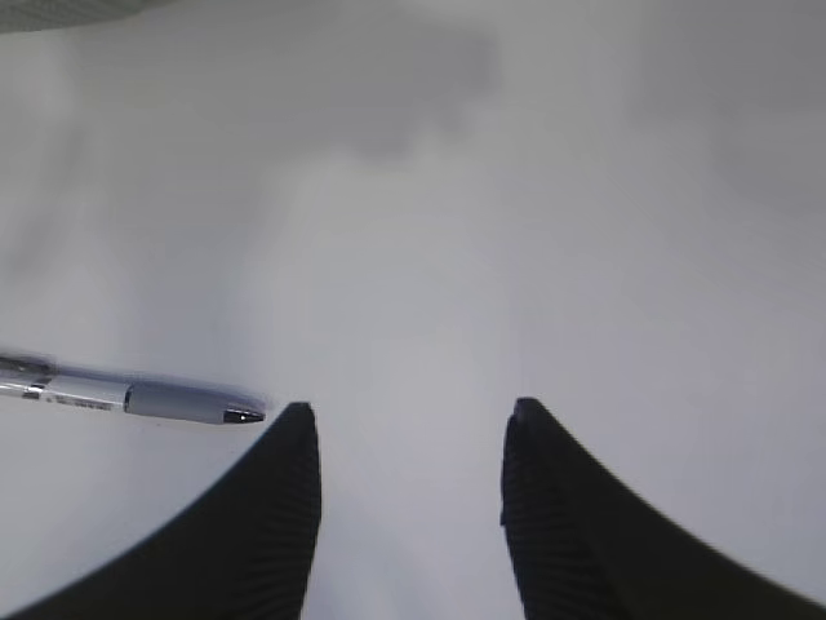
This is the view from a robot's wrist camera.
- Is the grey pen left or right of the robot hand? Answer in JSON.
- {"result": "left"}
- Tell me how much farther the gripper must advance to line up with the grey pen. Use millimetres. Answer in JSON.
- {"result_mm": 125}
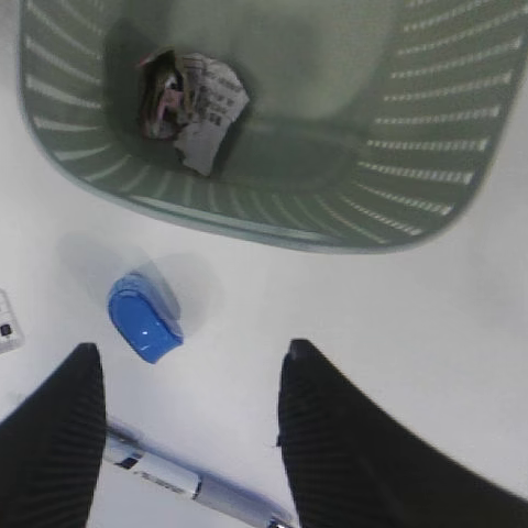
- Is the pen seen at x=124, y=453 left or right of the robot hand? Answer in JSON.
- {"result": "left"}
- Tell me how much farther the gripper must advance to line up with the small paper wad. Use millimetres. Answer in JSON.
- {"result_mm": 144}
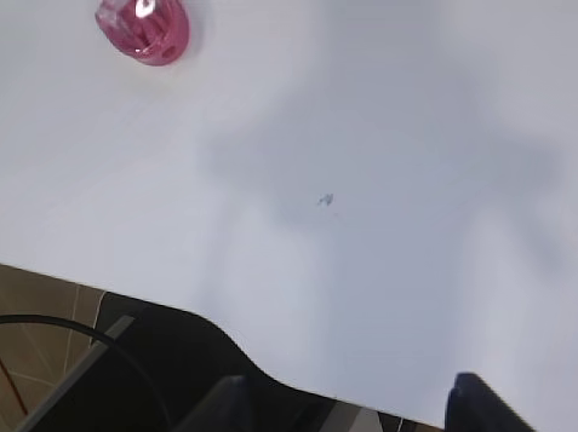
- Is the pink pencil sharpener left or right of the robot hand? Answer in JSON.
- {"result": "left"}
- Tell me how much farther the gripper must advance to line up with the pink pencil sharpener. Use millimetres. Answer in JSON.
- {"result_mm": 203}
